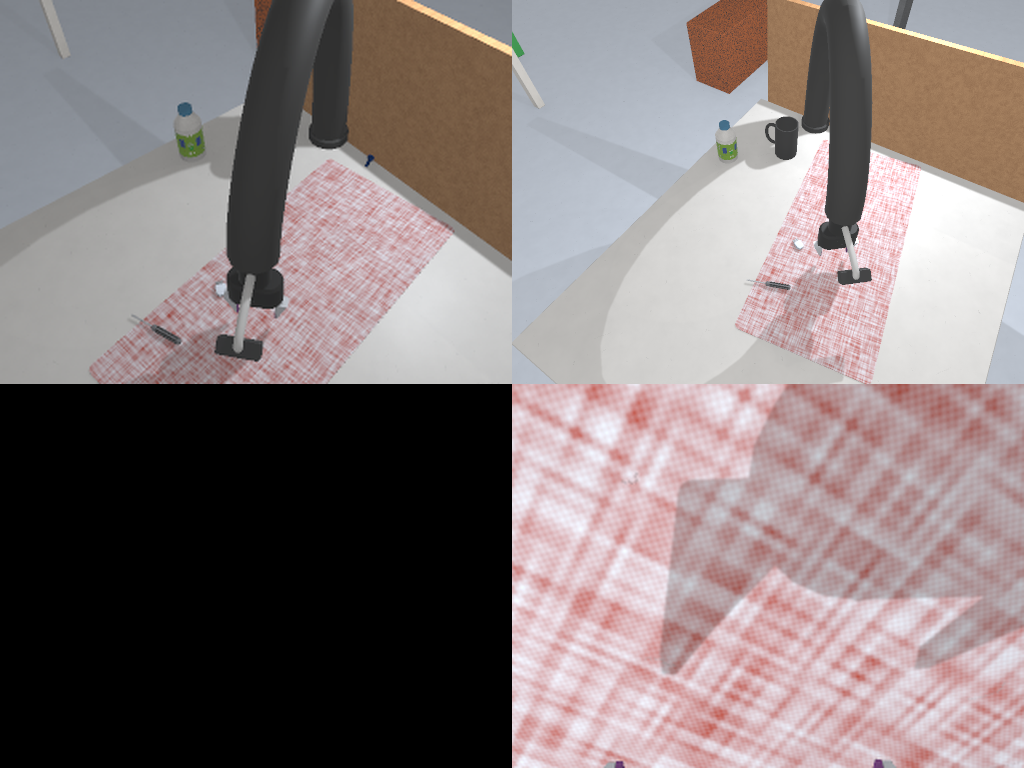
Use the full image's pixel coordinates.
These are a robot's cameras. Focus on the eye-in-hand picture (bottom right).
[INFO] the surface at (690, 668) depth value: 5in.
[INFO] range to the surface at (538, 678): 5in.
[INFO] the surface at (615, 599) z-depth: 5in.
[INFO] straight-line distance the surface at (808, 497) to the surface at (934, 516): 1in.
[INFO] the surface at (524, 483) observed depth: 4in.
